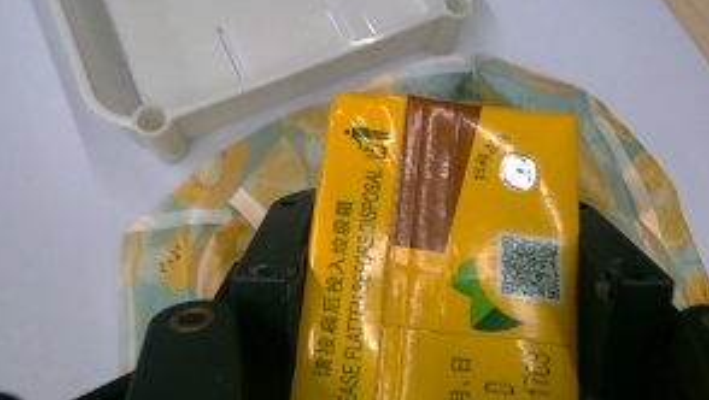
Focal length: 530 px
whether pixel <32, 109> is farther from the viewer than the yellow drink carton @ <440, 263>
(Y/N)
Answer: Y.
Which of pixel <346, 379> and pixel <244, 244> is the camera farther from?
Answer: Pixel <244, 244>.
I want to know how far pixel <280, 249> is from the camera.
Answer: Approx. 8.0 centimeters.
Tell which is farther away: pixel <683, 109> or pixel <440, 213>.
Answer: Pixel <683, 109>.
How far is pixel <280, 249> away from the yellow drink carton @ <440, 263>?
Answer: Approx. 2.4 centimeters.
